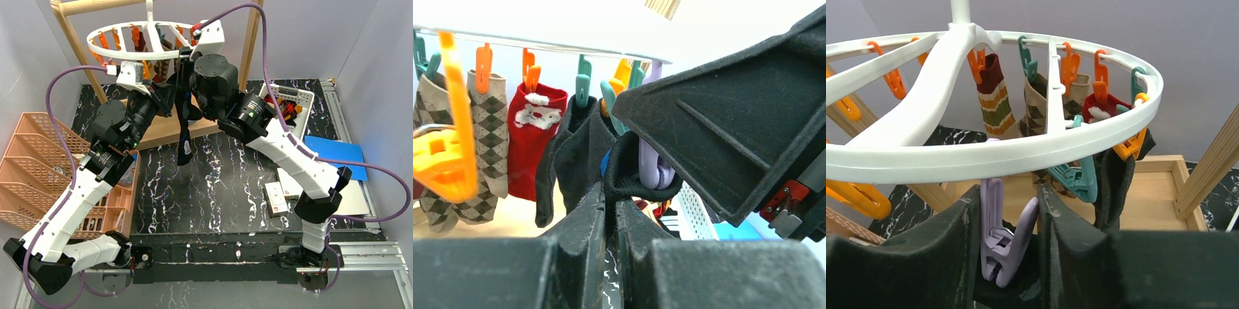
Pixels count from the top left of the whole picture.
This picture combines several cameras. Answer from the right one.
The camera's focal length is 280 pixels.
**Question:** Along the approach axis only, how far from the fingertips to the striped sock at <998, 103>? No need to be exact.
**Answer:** Around 28 centimetres forward.

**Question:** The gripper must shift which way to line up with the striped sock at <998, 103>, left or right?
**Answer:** Easy: left.

